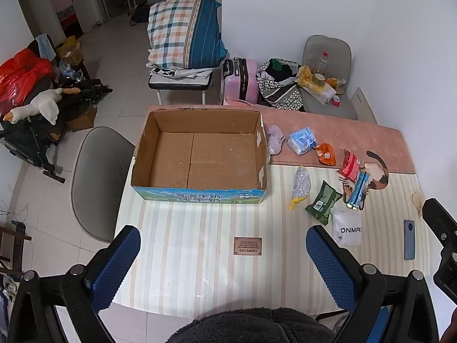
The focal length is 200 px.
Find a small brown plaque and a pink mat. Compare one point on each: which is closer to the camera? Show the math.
Small brown plaque: pixel (247, 246), depth ~ 50.3 cm
Pink mat: pixel (336, 138), depth ~ 67.4 cm
Compare the depths: 50.3 < 67.4
Closer to the camera: small brown plaque
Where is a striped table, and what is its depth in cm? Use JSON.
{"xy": [194, 265], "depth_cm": 47.6}
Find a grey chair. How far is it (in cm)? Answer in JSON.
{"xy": [100, 180], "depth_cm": 53.1}
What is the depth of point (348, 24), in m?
0.88
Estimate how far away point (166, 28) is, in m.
1.05
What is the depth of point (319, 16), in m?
0.90
